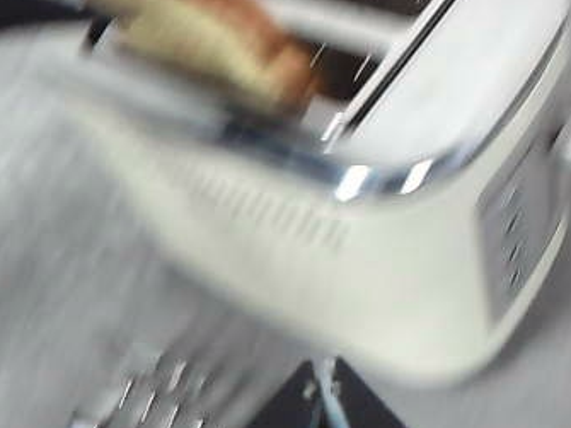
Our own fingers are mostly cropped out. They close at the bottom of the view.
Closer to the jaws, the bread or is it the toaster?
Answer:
the toaster
